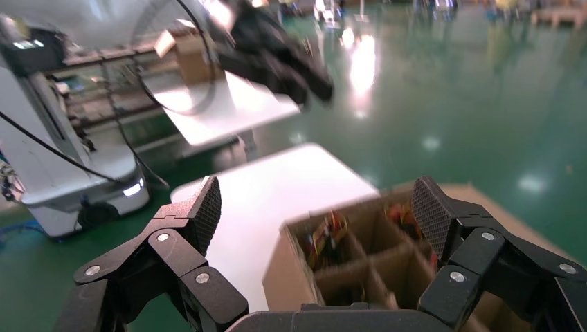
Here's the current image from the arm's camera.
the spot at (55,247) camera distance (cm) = 145
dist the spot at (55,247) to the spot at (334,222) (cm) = 160
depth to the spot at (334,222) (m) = 0.47
